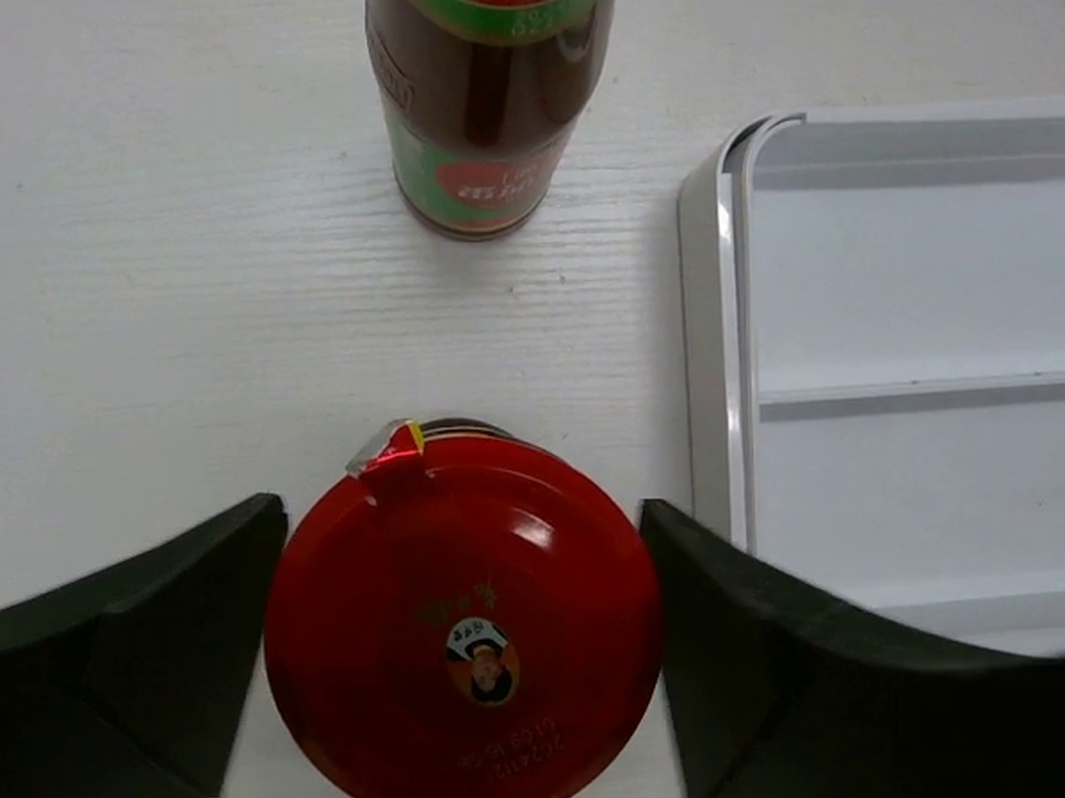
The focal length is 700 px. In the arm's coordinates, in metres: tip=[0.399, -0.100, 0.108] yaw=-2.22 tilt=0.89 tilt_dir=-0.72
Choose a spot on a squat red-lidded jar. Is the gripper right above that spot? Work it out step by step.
Squat red-lidded jar: at (463, 642)
Where the gripper would land: (456, 512)
Error right in the picture ≈ 0.000 m
Error up in the picture ≈ -0.016 m
Picture right, in the arm's axes = (cos(yaw), sin(yaw)) = (cos(-2.22), sin(-2.22)) = (-0.605, -0.797)
Picture up, in the arm's axes = (-sin(yaw), cos(yaw)) = (0.797, -0.605)
Move = error right · picture right + error up · picture up = 0.000 · (-0.605, -0.797) + (-0.016) · (0.797, -0.605) = (-0.013, 0.010) m
Goal = tip + move = (0.399, -0.100) + (-0.013, 0.010) = (0.386, -0.090) m
Length of the move = √((-0.013)² + 0.010²) = 0.016 m
Lined up (within 0.02 m)? 0.016 < 0.02, so yes
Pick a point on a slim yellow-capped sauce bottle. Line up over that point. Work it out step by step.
Slim yellow-capped sauce bottle: at (481, 116)
Where the gripper would land: (456, 512)
Error right in the picture ≈ 0.006 m
Error up in the picture ≈ 0.083 m
Picture right, in the arm's axes = (cos(yaw), sin(yaw)) = (cos(-2.22), sin(-2.22)) = (-0.605, -0.797)
Picture up, in the arm's axes = (-sin(yaw), cos(yaw)) = (0.797, -0.605)
Move = error right · picture right + error up · picture up = 0.006 · (-0.605, -0.797) + 0.083 · (0.797, -0.605) = (0.063, -0.055) m
Goal = tip + move = (0.399, -0.100) + (0.063, -0.055) = (0.462, -0.155) m
Length of the move = √(0.063² + (-0.055)²) = 0.084 m
Already lined up (within 0.02 m)? 0.084 ≥ 0.02, so no
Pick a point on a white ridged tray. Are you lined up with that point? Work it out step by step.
White ridged tray: at (709, 321)
Where the gripper would land: (456, 512)
Error right in the picture ≈ 0.083 m
Error up in the picture ≈ 0.053 m
Picture right, in the arm's axes = (cos(yaw), sin(yaw)) = (cos(-2.22), sin(-2.22)) = (-0.605, -0.797)
Picture up, in the arm's axes = (-sin(yaw), cos(yaw)) = (0.797, -0.605)
Move = error right · picture right + error up · picture up = 0.083 · (-0.605, -0.797) + 0.053 · (0.797, -0.605) = (-0.008, -0.098) m
Goal = tip + move = (0.399, -0.100) + (-0.008, -0.098) = (0.391, -0.198) m
Length of the move = √((-0.008)² + (-0.098)²) = 0.098 m
Lined up (within 0.02 m)? 0.098 ≥ 0.02, so no
